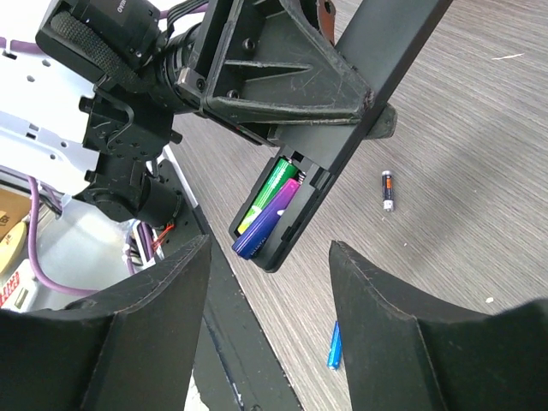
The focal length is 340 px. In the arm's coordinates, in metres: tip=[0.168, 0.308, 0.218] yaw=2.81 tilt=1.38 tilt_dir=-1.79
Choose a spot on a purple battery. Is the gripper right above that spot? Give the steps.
Purple battery: pixel (253, 237)
Going straight down, the gripper lands at: (275, 249)
Gap right in the picture ≈ -0.008 m
Gap up in the picture ≈ 0.006 m
Picture right, in the arm's axes = (cos(yaw), sin(yaw)) = (cos(2.81), sin(2.81)) = (-0.946, 0.326)
Picture up, in the arm's axes = (-sin(yaw), cos(yaw)) = (-0.326, -0.946)
Move = gap right · picture right + gap up · picture up = -0.008 · (-0.946, 0.326) + 0.006 · (-0.326, -0.946) = (0.006, -0.008) m
New position = tip + move = (0.168, 0.308) + (0.006, -0.008) = (0.174, 0.300) m
Distance to move = √(0.006² + (-0.008)²) = 0.010 m
Lined up (within 0.02 m)? 0.010 < 0.02, so yes
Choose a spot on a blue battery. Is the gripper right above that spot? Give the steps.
Blue battery: pixel (334, 360)
Going straight down, the gripper lands at: (275, 249)
Gap right in the picture ≈ -0.051 m (as if seen from straight overhead; perspective puts the point's pixel right of the landing spot)
Gap up in the picture ≈ -0.039 m
Picture right, in the arm's axes = (cos(yaw), sin(yaw)) = (cos(2.81), sin(2.81)) = (-0.946, 0.326)
Picture up, in the arm's axes = (-sin(yaw), cos(yaw)) = (-0.326, -0.946)
Move = gap right · picture right + gap up · picture up = -0.051 · (-0.946, 0.326) + (-0.039) · (-0.326, -0.946) = (0.061, 0.020) m
New position = tip + move = (0.168, 0.308) + (0.061, 0.020) = (0.229, 0.328) m
Distance to move = √(0.061² + 0.020²) = 0.064 m
Lined up (within 0.02 m)? 0.064 ≥ 0.02, so no
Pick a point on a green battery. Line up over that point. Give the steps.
Green battery: pixel (284, 170)
Going straight down, the gripper lands at: (275, 249)
Gap right in the picture ≈ 0.010 m
Gap up in the picture ≈ 0.034 m
Picture right, in the arm's axes = (cos(yaw), sin(yaw)) = (cos(2.81), sin(2.81)) = (-0.946, 0.326)
Picture up, in the arm's axes = (-sin(yaw), cos(yaw)) = (-0.326, -0.946)
Move = gap right · picture right + gap up · picture up = 0.010 · (-0.946, 0.326) + 0.034 · (-0.326, -0.946) = (-0.021, -0.029) m
New position = tip + move = (0.168, 0.308) + (-0.021, -0.029) = (0.147, 0.279) m
Distance to move = √((-0.021)² + (-0.029)²) = 0.036 m
Lined up before moving (within 0.02 m)? 0.036 ≥ 0.02, so no
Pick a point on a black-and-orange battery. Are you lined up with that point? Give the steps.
Black-and-orange battery: pixel (387, 175)
Going straight down, the gripper lands at: (275, 249)
Gap right in the picture ≈ 0.023 m
Gap up in the picture ≈ 0.131 m
Picture right, in the arm's axes = (cos(yaw), sin(yaw)) = (cos(2.81), sin(2.81)) = (-0.946, 0.326)
Picture up, in the arm's axes = (-sin(yaw), cos(yaw)) = (-0.326, -0.946)
Move = gap right · picture right + gap up · picture up = 0.023 · (-0.946, 0.326) + 0.131 · (-0.326, -0.946) = (-0.064, -0.116) m
New position = tip + move = (0.168, 0.308) + (-0.064, -0.116) = (0.104, 0.192) m
Distance to move = √((-0.064)² + (-0.116)²) = 0.132 m
Lined up (within 0.02 m)? 0.132 ≥ 0.02, so no
